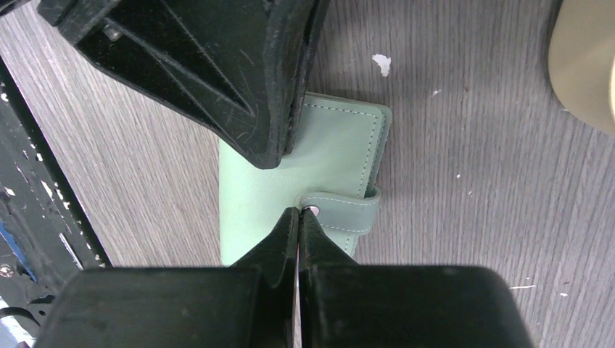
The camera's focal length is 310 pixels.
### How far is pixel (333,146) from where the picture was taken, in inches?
About 5.4 in.

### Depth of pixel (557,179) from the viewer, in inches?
About 5.9 in.

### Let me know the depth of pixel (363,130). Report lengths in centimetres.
About 13.4 cm.

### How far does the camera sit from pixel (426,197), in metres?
About 0.163 m.

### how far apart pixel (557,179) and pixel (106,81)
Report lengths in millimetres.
About 228 mm.

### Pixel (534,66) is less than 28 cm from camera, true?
Yes.

